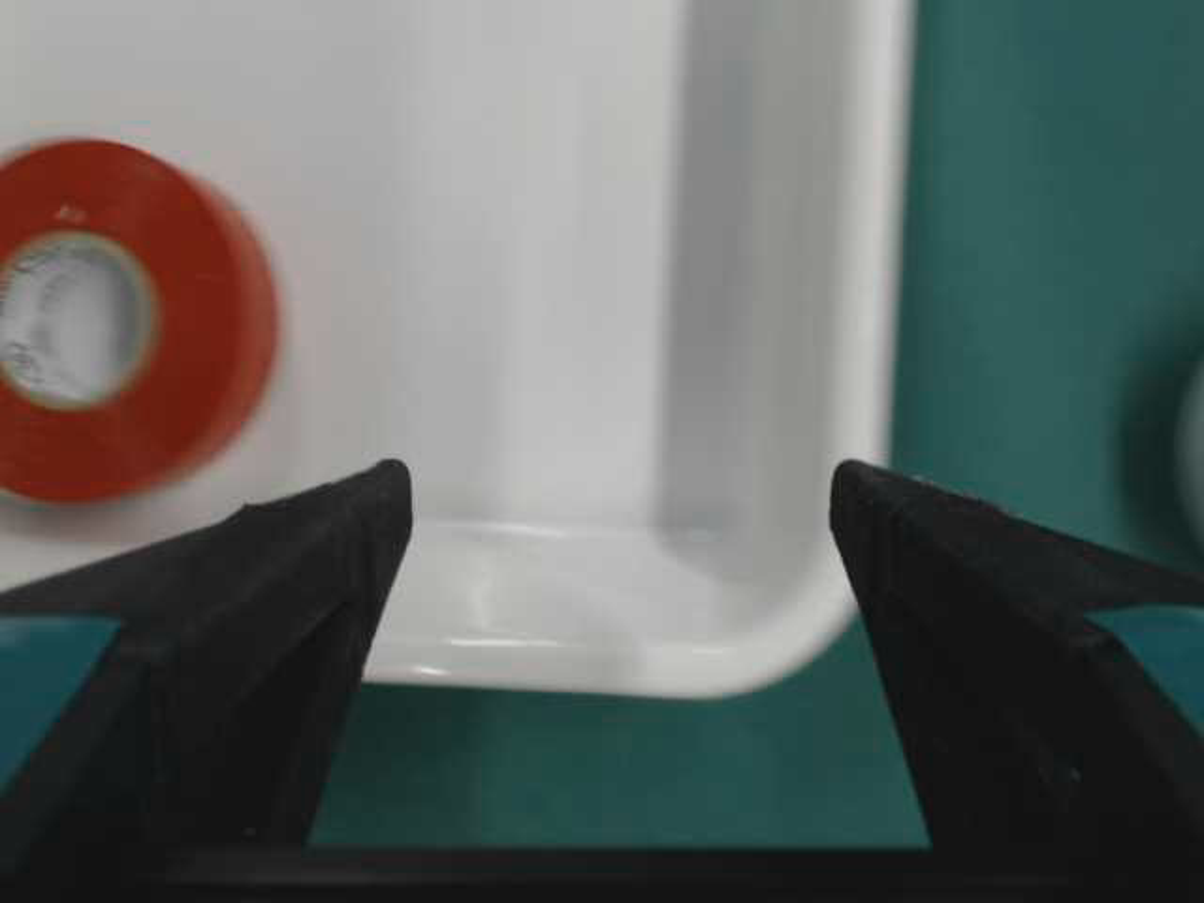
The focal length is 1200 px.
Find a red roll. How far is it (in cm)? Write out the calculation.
Position in the image: (136, 281)
Edges: (138, 151), (138, 488)
Size in pixels = 488 - 151 = 337 px
Actual size ~ 6.8 cm
Distance = focal length * actual size / size in pixels = 1200 * 6.8 / 337 = 24.2 cm
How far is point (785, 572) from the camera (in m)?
0.215
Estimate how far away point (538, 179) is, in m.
0.250
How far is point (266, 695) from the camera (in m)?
0.136
